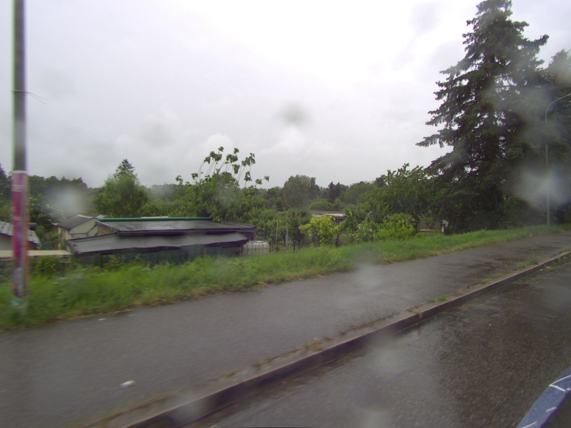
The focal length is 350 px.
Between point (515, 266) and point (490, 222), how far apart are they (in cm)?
1552

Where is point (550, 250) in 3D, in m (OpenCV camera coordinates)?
(9.02, 1.21, 12.32)

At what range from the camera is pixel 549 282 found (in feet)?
25.1

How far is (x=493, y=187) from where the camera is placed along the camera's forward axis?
71.8 feet

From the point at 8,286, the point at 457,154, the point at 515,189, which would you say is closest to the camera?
the point at 8,286

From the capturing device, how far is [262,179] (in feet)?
65.6

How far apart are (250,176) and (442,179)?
11484mm

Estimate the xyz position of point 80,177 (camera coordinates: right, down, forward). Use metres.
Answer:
(-44.67, -7.62, 75.91)

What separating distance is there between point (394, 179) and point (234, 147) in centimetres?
2066

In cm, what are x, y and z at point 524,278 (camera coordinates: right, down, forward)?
(543, 141, 823)

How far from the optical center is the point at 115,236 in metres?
11.2

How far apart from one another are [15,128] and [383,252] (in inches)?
311

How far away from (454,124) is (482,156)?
479 cm

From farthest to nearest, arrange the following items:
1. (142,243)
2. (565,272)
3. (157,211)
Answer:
(157,211), (142,243), (565,272)

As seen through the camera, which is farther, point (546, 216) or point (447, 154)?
point (546, 216)

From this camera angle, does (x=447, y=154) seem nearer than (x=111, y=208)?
No

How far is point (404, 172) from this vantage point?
33335 mm

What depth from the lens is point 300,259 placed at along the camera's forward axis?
7.50 m

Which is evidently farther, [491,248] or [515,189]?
[515,189]

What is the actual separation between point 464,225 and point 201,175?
55.2ft

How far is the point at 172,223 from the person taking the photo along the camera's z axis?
45.9 feet

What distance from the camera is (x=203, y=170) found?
18195 millimetres

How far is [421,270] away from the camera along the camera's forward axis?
25.9 ft
